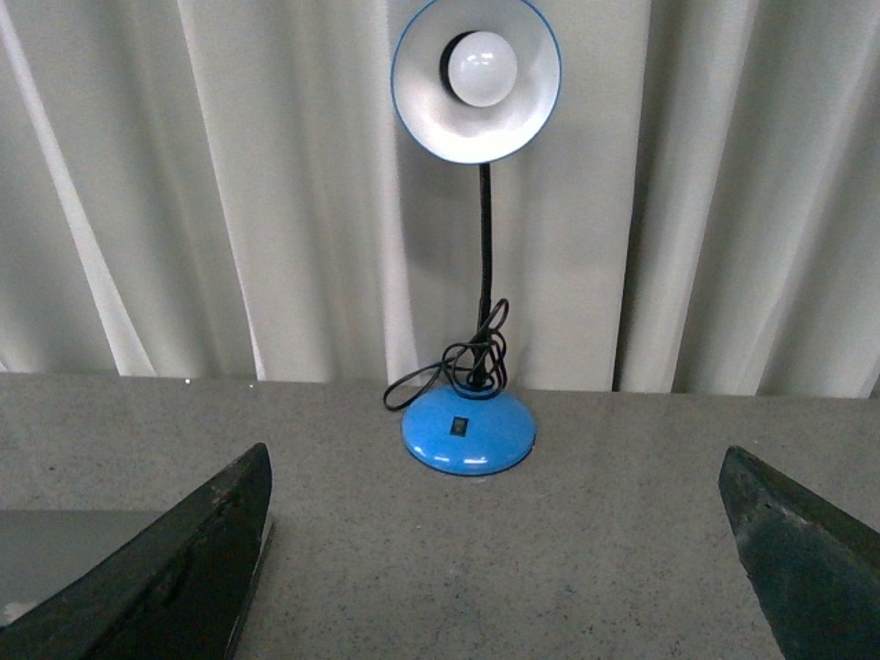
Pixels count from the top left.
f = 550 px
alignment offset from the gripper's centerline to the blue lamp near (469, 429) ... right by 0.019 meters, down by 0.278 meters
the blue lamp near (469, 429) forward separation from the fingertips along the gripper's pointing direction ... 0.343 meters
